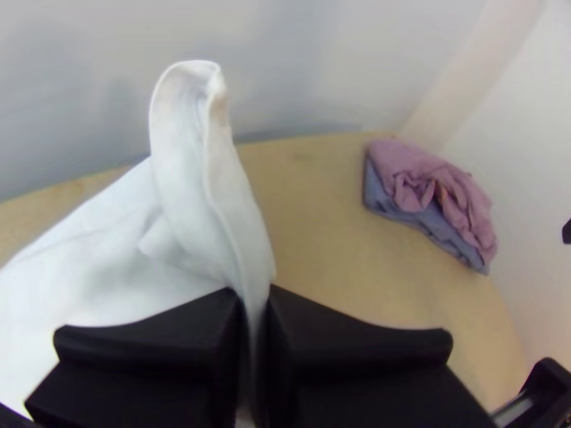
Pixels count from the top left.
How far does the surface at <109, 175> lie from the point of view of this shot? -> I'd estimate 26.0 centimetres.
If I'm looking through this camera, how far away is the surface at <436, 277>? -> That's 37.0 centimetres.
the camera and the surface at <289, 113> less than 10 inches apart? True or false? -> false
